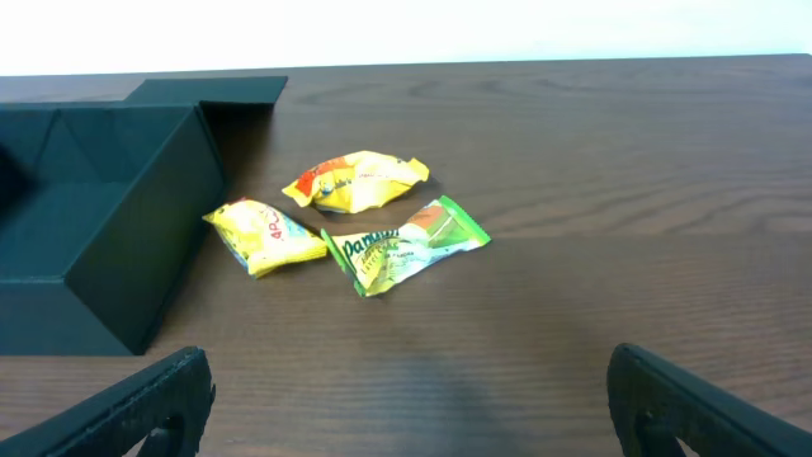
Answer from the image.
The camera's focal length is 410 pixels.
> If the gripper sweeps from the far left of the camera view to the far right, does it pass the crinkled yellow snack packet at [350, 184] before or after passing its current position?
Before
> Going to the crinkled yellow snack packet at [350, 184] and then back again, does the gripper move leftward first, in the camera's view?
Yes
